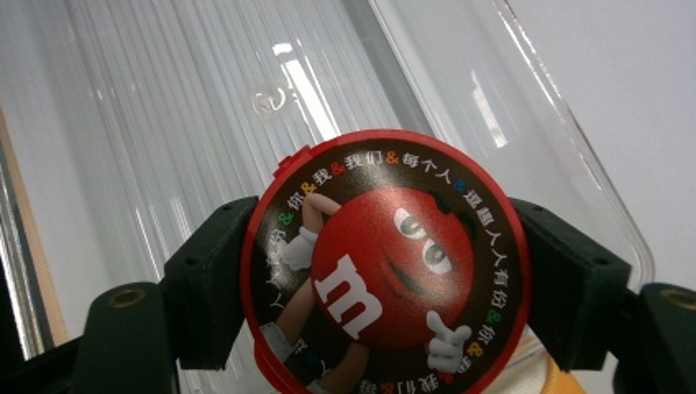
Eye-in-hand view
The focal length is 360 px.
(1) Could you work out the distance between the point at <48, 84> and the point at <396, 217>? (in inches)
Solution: Approx. 7.7 inches
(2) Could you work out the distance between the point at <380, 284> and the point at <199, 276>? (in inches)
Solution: Approx. 1.3 inches
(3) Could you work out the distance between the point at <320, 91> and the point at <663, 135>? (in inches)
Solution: Approx. 7.5 inches
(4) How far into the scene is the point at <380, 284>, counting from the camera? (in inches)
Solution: Approx. 2.6 inches
